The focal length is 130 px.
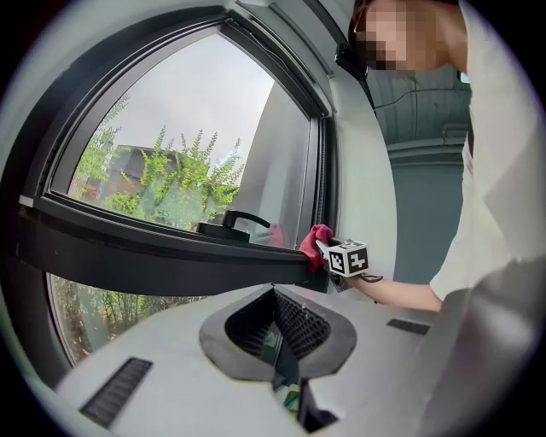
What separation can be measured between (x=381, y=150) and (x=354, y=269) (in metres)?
0.51

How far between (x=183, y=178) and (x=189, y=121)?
0.16m

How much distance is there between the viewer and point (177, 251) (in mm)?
153

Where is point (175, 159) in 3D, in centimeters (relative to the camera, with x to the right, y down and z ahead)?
(-24.2, -15.6, 26.3)

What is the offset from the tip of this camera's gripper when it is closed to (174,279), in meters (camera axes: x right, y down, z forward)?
(-0.149, 0.033, 0.042)

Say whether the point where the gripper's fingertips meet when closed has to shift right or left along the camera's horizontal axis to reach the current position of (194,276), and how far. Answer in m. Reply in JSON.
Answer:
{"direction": "left", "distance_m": 0.127}

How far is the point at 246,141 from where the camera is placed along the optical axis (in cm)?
40.5

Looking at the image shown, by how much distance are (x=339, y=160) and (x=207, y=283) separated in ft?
2.20

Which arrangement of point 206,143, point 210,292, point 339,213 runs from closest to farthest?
point 210,292 → point 206,143 → point 339,213

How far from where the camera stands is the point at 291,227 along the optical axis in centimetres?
53.4

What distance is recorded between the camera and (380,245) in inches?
14.04

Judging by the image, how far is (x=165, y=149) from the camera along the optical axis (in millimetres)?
239

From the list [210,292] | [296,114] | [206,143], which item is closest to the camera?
[210,292]

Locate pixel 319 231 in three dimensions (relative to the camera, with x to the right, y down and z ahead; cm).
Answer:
(16.3, 3.8, 41.9)

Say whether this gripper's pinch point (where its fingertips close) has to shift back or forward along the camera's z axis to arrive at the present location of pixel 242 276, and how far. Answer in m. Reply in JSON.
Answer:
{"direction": "forward", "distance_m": 0.129}

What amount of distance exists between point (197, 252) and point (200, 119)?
367 millimetres

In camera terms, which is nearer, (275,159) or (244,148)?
(244,148)

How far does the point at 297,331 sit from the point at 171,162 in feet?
1.29

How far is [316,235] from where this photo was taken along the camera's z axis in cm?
42.9

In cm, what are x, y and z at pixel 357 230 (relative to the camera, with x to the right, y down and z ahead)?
(32.0, 3.5, 42.3)

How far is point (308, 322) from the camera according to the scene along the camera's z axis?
64 millimetres

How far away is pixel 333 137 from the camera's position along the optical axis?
54.5 cm

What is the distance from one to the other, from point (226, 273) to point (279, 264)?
0.477ft

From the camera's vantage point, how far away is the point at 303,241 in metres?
0.45

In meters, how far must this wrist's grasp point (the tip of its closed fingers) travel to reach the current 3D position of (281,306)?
0.03

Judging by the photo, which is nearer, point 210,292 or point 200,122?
point 210,292
